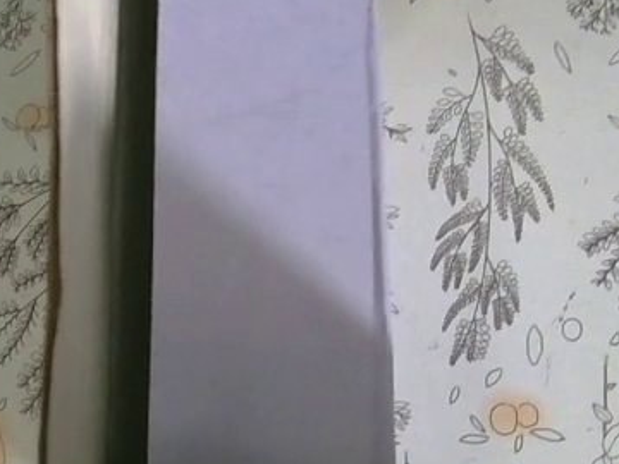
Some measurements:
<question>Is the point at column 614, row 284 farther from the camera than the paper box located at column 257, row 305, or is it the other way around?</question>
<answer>The point at column 614, row 284.</answer>
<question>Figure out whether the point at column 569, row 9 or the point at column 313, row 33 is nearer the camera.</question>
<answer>The point at column 313, row 33.</answer>
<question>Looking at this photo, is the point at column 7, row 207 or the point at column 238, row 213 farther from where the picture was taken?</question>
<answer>The point at column 7, row 207.</answer>
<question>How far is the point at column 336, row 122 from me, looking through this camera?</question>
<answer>3.4 inches.</answer>
